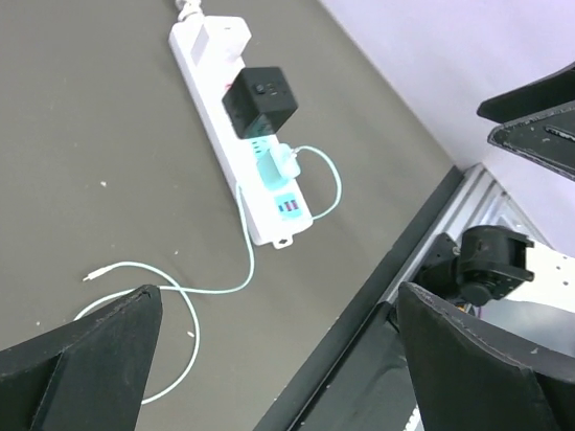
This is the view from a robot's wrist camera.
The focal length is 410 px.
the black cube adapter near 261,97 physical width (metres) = 0.081
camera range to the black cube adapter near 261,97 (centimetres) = 46.0
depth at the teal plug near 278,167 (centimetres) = 47.9
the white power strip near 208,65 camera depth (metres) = 0.501
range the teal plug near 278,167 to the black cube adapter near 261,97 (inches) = 3.2
